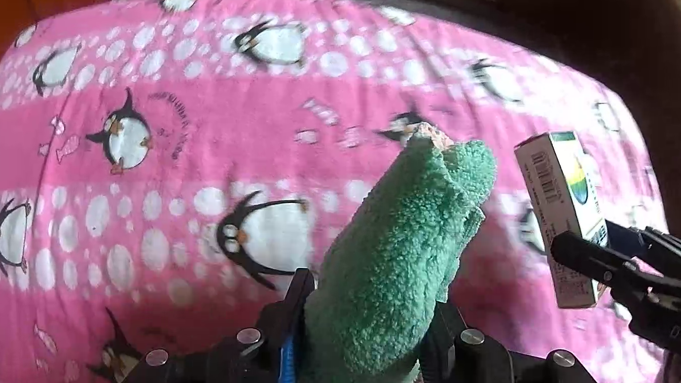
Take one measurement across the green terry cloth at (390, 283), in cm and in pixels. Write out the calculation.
Actual span ≈ 3.6 cm
Endpoints: (325, 256), (435, 302)
Apparent span = √((435 - 325)² + (302 - 256)²) = 119 px
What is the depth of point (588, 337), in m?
0.191
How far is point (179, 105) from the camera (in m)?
0.165
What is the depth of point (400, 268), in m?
0.084
